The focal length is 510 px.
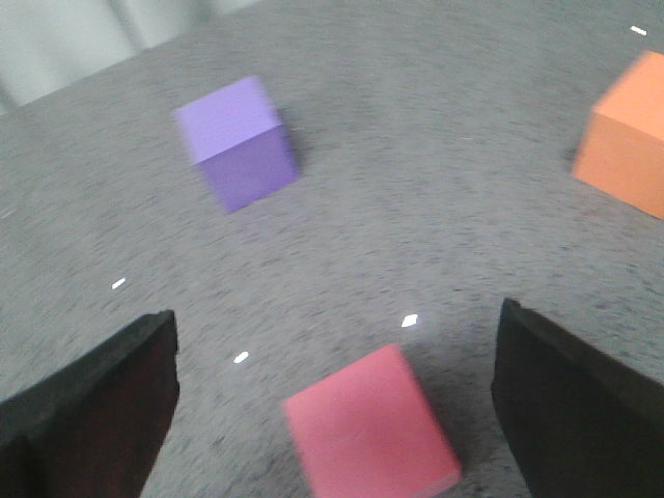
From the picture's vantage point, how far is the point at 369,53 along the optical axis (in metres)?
0.44

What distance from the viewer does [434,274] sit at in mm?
320

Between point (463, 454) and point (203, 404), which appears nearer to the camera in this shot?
point (463, 454)

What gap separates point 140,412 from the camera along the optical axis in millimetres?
94

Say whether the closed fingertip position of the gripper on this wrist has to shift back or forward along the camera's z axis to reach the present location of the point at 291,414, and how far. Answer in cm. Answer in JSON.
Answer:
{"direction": "forward", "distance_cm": 12.0}

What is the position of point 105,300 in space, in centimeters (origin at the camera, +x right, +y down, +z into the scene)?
(-15.9, 5.0, 35.9)

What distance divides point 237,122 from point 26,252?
0.665 ft

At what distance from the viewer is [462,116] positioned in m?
0.38

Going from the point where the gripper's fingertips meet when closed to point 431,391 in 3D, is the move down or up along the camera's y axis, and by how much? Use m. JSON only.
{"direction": "down", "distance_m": 0.057}

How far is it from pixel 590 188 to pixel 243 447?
263mm

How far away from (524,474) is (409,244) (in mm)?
236

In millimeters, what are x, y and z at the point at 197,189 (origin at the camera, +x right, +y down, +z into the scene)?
(-104, -30, 395)

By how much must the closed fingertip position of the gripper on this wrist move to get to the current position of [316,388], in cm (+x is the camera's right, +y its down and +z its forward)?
(-0.7, 4.2, 12.3)

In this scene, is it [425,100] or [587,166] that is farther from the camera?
[425,100]

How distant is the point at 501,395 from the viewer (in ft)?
0.36

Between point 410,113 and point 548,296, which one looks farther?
point 410,113

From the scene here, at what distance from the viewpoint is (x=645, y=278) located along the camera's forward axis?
11.50 inches

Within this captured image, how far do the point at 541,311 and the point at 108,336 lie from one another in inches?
10.81

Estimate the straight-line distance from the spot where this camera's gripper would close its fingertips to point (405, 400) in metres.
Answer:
0.12

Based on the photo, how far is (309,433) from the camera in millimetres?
230

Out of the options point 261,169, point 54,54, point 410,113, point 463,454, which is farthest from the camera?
point 54,54

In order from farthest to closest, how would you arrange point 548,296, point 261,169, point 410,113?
1. point 410,113
2. point 261,169
3. point 548,296

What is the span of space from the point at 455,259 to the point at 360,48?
218mm

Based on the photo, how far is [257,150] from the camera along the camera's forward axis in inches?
13.39

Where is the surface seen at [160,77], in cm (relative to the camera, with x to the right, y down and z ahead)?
(-15.9, -14.0, 47.6)

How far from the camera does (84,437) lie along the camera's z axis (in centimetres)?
7.6

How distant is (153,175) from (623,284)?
33.9 centimetres
